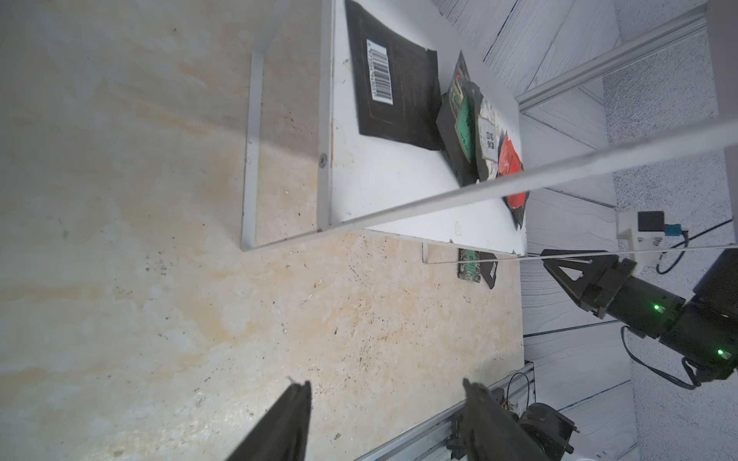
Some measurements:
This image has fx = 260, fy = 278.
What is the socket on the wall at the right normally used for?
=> It is used to supply electrical power to devices plugged into it.
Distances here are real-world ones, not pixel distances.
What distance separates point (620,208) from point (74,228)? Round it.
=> roughly 0.93m
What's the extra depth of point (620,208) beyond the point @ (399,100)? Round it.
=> roughly 0.46m
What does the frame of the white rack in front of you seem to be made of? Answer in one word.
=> Metal
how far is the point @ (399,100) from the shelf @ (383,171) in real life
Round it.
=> roughly 0.05m
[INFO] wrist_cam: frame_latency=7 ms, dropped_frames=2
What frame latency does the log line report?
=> 7 ms
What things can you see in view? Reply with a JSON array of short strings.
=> ["white shelf rack", "black packet with a barcode", "other small packets", "stained tabletop", "black robot arm with green lights", "black gripper fingers", "wall socket with a plug", "white plank panelling"]
